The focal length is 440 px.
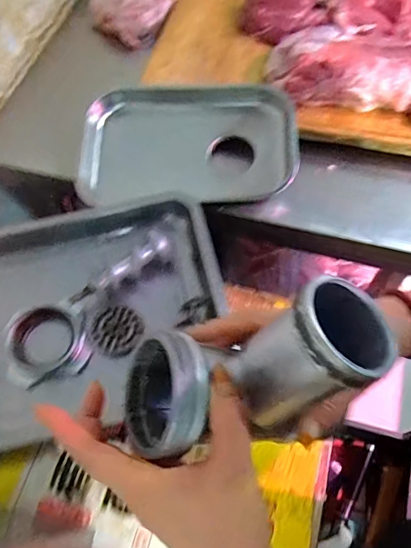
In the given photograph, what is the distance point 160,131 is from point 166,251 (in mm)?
230

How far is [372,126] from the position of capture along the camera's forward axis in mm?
674

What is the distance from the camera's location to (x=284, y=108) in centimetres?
66.4

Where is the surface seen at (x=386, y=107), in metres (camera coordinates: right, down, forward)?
(0.273, -0.250, 0.673)

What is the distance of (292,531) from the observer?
0.459m

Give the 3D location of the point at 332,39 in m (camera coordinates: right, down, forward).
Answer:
(0.196, -0.362, 0.698)

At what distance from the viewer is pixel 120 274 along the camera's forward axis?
1.889 ft

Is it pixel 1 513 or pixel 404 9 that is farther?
pixel 404 9

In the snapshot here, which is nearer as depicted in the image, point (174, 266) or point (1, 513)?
point (1, 513)

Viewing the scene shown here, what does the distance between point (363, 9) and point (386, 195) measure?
1.055 feet

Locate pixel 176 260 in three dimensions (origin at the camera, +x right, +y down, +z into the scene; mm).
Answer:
(-40, -17, 608)

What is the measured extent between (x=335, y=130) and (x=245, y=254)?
0.324 m

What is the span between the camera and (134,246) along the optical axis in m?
0.658

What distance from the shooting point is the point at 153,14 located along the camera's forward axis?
2.686ft

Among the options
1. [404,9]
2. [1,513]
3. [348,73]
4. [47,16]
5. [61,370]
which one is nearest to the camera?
[1,513]

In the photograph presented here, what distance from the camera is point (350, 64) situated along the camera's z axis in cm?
65.2

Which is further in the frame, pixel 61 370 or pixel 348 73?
pixel 348 73

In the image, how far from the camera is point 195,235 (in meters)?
0.605

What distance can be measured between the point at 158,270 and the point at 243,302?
12.5 cm

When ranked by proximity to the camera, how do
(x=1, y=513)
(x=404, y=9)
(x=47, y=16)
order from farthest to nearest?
(x=47, y=16), (x=404, y=9), (x=1, y=513)

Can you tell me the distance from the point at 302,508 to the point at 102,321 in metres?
0.327

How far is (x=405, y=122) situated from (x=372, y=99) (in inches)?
2.34

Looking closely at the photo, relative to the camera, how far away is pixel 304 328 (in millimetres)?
241
